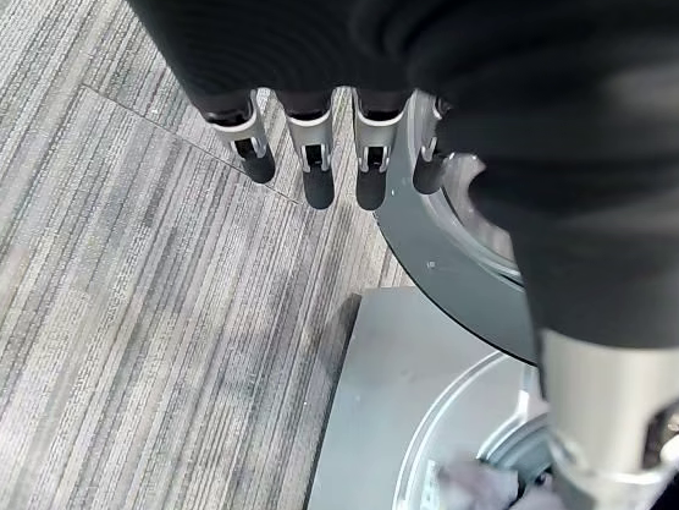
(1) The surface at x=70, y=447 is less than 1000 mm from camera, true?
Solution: yep
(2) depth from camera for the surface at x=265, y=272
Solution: 552 mm
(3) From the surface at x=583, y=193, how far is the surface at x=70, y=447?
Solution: 517 mm
